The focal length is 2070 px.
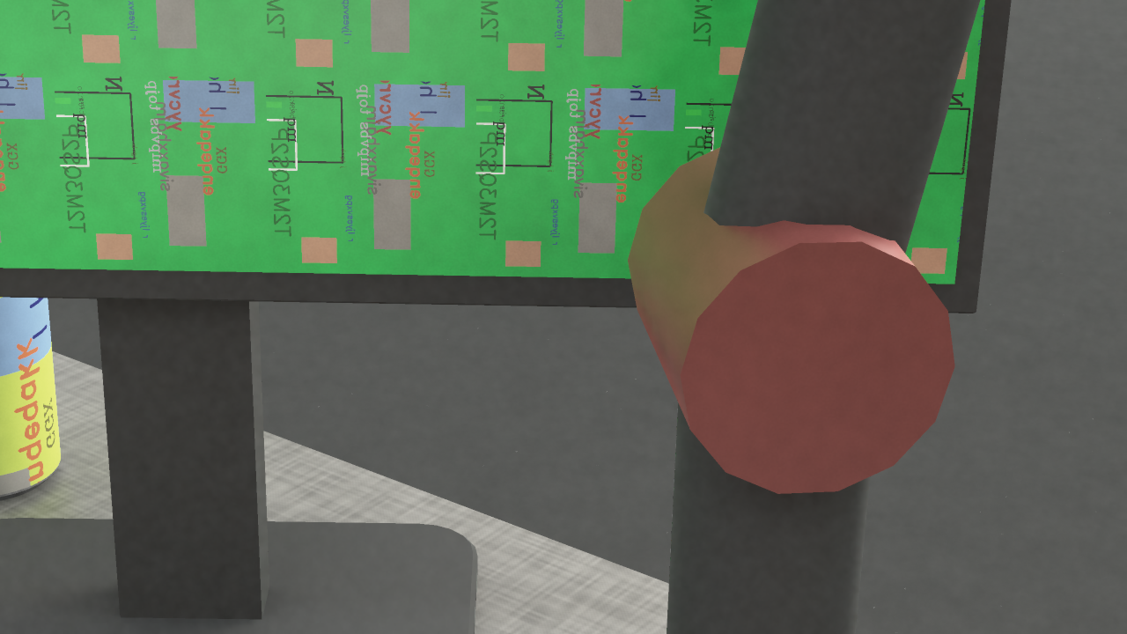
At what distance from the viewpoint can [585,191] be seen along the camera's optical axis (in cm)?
72.6

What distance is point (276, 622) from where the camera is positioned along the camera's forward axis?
0.804 metres

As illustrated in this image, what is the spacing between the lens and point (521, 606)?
2.753 ft

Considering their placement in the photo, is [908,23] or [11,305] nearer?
[908,23]

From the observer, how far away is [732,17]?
70.2 centimetres

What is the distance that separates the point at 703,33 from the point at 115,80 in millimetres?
201

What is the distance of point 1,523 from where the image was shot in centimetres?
87.0

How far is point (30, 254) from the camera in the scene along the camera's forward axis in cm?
73.3

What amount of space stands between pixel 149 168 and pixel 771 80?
0.822 ft

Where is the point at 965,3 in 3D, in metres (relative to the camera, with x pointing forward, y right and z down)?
(0.563, 0.109, -0.085)

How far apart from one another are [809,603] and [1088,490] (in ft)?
5.644

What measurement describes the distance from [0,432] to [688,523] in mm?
385

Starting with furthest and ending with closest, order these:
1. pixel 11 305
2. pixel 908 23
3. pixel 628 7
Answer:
pixel 11 305 → pixel 628 7 → pixel 908 23

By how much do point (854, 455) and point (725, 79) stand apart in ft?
0.563

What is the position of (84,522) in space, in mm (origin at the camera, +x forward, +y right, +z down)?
(872, -201, 87)

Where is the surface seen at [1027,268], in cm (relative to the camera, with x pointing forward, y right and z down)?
(286.3, 64.2, -6.8)

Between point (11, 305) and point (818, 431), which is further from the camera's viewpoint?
point (11, 305)

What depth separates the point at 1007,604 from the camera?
6.713 ft

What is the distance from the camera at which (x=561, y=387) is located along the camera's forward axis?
247.9cm

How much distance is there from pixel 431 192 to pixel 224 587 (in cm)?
18.6

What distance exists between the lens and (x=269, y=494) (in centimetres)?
92.0

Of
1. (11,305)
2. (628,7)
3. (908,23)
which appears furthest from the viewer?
(11,305)
